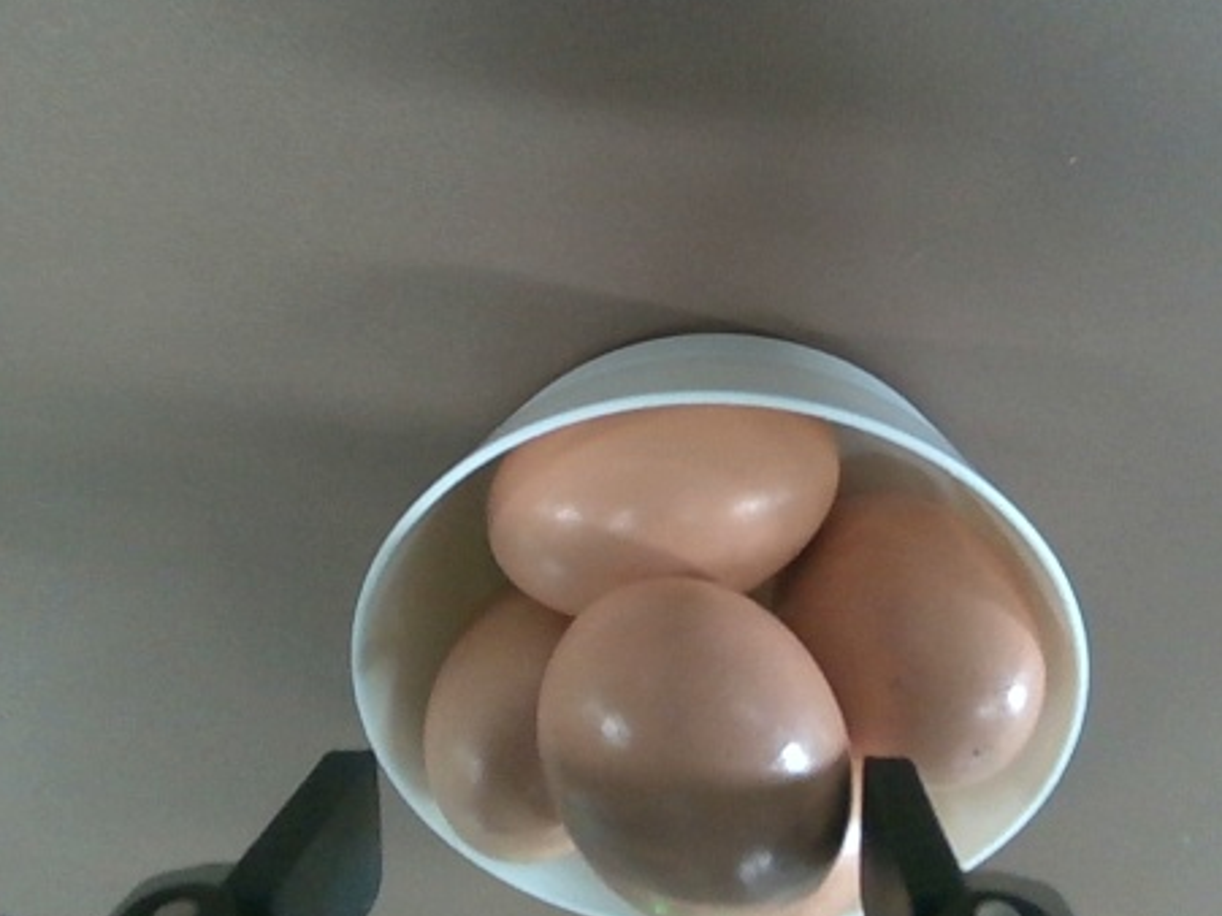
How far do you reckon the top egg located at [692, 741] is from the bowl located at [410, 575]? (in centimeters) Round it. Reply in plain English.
The bowl located at [410, 575] lies at a distance from the top egg located at [692, 741] of about 6 centimeters.
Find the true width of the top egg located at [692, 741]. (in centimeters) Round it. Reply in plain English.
Edge to edge, the top egg located at [692, 741] spans 4 centimeters.
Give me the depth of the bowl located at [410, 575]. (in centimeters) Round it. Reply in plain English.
Along the camera's viewing axis, the bowl located at [410, 575] is 17 centimeters out.
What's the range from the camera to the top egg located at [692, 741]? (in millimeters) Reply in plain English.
From where the picture was taken, the top egg located at [692, 741] is about 132 millimeters away.
